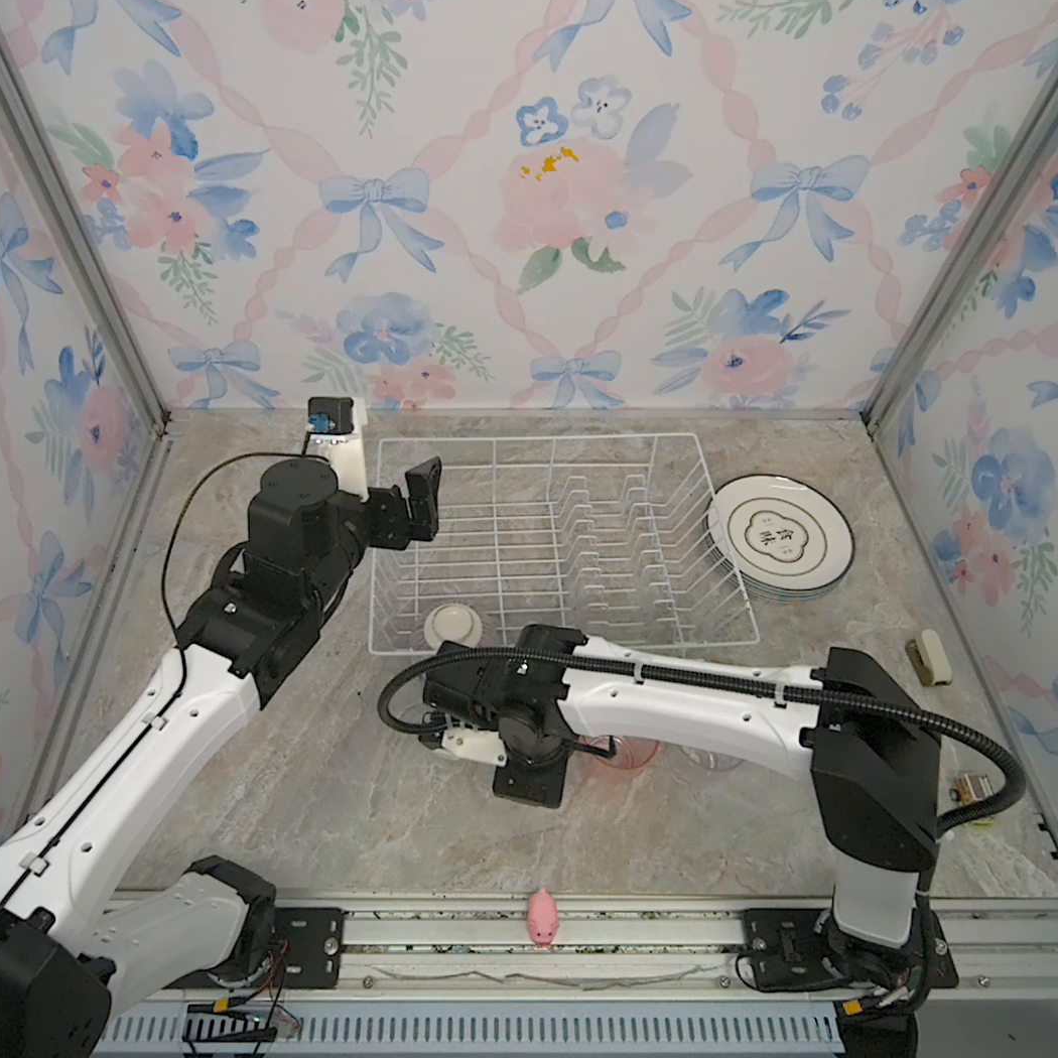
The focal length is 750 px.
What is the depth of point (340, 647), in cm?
97.2
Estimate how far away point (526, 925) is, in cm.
76.6
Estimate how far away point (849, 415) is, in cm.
125.9
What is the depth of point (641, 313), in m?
1.12
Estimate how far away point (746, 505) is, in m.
1.08
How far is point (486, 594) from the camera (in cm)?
101.6
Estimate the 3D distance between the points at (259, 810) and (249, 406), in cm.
65.8
